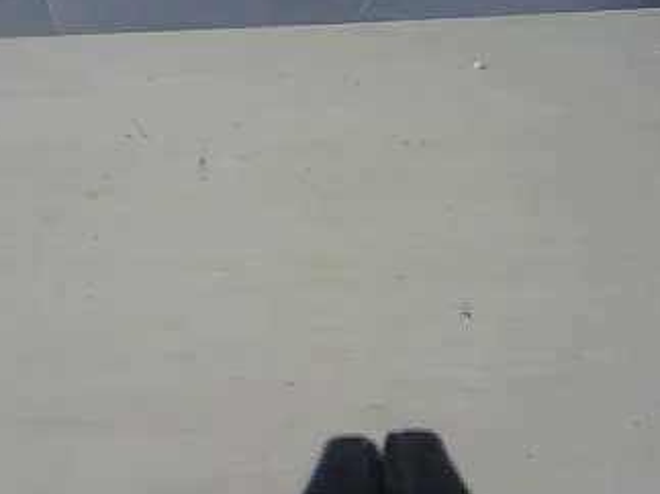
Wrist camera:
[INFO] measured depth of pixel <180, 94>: 58.2 cm
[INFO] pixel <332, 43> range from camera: 63.0 cm
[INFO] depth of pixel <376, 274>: 42.9 cm
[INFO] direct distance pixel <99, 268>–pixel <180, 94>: 16.8 cm
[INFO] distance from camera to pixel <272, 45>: 63.2 cm
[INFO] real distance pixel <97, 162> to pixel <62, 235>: 6.7 cm
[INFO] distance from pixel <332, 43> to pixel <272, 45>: 3.7 cm
